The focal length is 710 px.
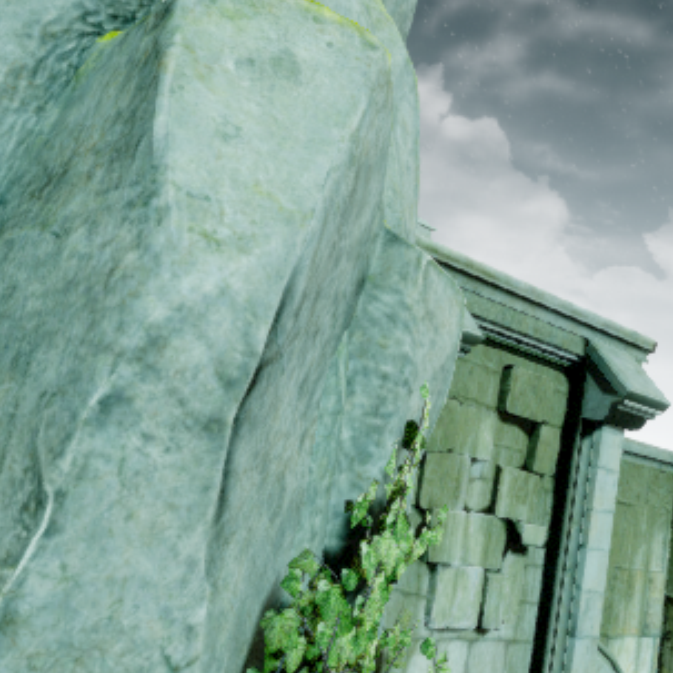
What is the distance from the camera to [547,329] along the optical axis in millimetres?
8452

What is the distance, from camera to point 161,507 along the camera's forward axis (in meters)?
2.86

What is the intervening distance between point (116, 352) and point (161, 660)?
4.13ft

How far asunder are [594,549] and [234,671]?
6468mm

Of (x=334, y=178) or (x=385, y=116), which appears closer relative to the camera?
(x=334, y=178)

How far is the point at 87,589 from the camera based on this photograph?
9.27 feet

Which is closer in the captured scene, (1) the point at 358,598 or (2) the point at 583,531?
(1) the point at 358,598

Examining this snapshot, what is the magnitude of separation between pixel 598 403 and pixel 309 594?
6107mm

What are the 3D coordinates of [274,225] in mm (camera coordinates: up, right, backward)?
(477, -267, -2938)

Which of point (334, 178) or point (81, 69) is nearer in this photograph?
point (334, 178)

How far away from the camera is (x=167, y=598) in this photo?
2.96 meters

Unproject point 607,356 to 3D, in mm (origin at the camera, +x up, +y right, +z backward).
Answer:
(-174, 3197, -8780)

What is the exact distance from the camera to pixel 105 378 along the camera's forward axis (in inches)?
106

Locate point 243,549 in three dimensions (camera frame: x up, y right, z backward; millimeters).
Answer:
(-920, -426, -3310)

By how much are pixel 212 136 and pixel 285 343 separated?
0.95 m

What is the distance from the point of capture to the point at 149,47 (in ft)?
10.3

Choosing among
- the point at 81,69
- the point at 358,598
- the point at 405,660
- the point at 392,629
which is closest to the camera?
the point at 81,69

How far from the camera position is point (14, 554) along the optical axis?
2759 mm

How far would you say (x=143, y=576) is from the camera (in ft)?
9.52

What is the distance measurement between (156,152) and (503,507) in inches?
257

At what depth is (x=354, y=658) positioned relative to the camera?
13.0 ft

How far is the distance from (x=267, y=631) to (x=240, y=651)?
6.3 inches

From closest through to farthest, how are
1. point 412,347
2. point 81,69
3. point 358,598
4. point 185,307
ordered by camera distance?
1. point 185,307
2. point 81,69
3. point 358,598
4. point 412,347
